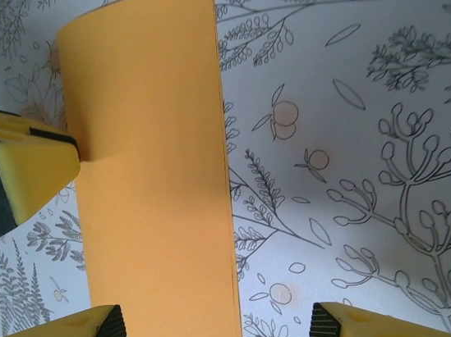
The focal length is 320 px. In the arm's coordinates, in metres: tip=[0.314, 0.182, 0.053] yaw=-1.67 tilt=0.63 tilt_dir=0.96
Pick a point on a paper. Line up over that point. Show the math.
Paper: at (150, 180)
Going straight down, the gripper lands at: (272, 272)
Gap right in the picture: about -0.060 m
Gap up in the picture: about 0.034 m
Picture right, in the arm's axes = (cos(yaw), sin(yaw)) = (cos(-1.67), sin(-1.67)) = (-0.099, -0.995)
Picture up, in the arm's axes = (-sin(yaw), cos(yaw)) = (0.995, -0.099)
Move = gap right * picture right + gap up * picture up = -0.060 * (-0.099, -0.995) + 0.034 * (0.995, -0.099) = (0.040, 0.056) m
New position = tip + move = (0.314, 0.182) + (0.040, 0.056) = (0.354, 0.238) m
Length of the move = sqrt(0.040^2 + 0.056^2) = 0.069 m
Lined up already (within 0.02 m)? 0.069 >= 0.02, so no
